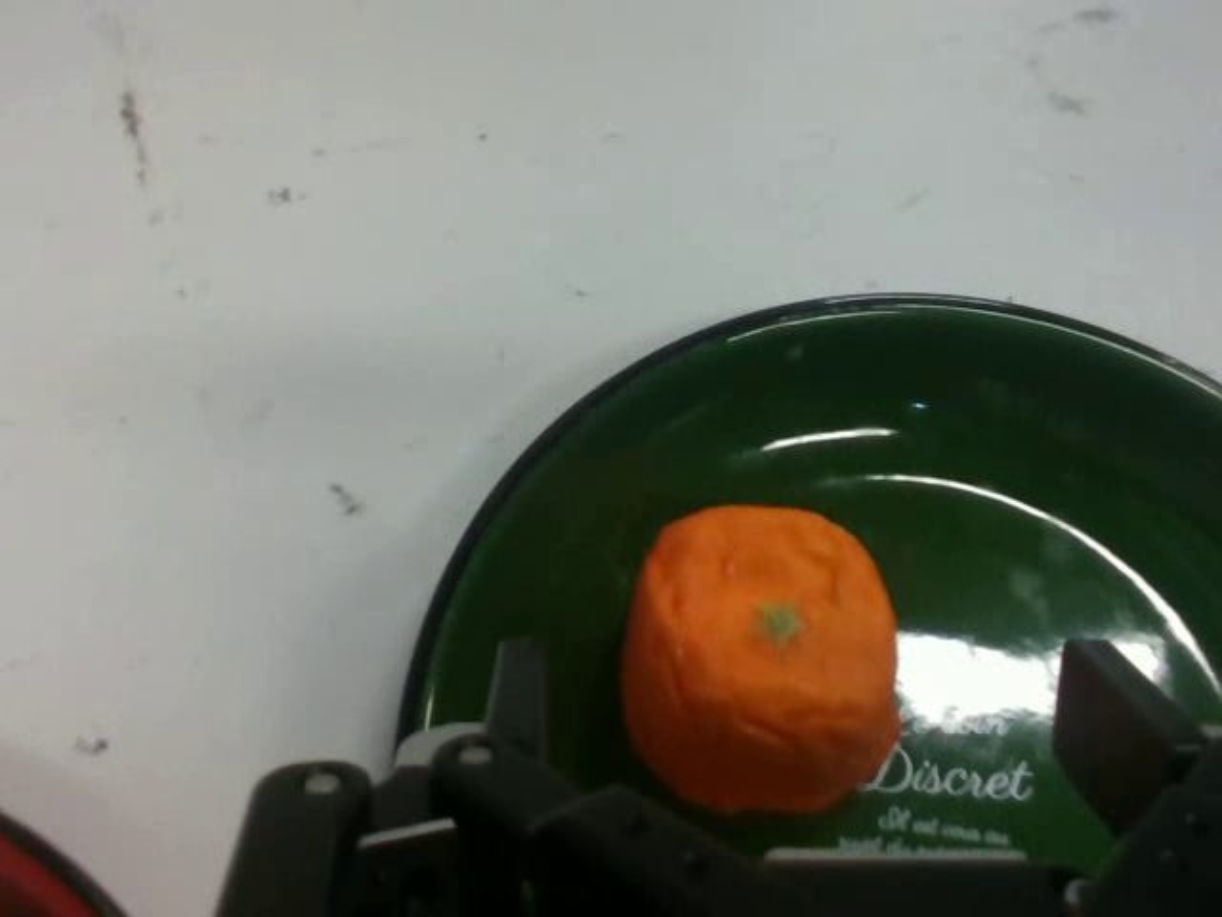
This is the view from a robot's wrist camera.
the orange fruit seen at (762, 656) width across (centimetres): 6
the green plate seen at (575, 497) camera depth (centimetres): 26
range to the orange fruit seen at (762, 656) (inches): 9
